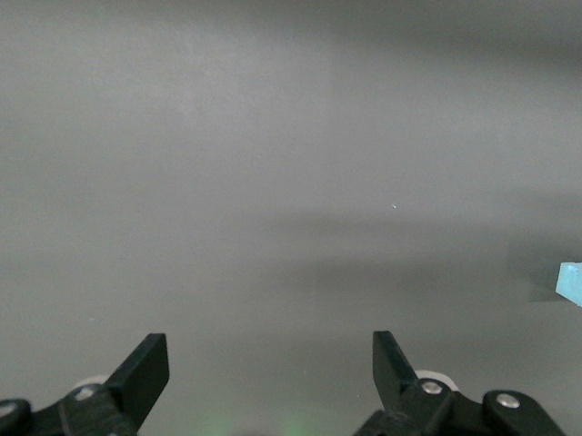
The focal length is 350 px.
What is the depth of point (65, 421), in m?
0.094
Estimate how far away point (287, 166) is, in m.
0.557
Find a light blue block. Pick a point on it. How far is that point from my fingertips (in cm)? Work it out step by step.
Where the fingertips would meet: at (271, 355), depth ~ 16.4 cm
Light blue block: at (568, 286), depth ~ 61.5 cm
Forward = object depth - fingertip depth = 61.5 - 16.4 = 45.1 cm
Right of the fingertips ~ 49.5 cm
Down from the fingertips ~ 5.2 cm
Distance = sqrt(forward**2 + right**2 + down**2) = sqrt(45.1**2 + 49.5**2 + 5.2**2) = 67.2 cm
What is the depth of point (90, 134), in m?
0.528
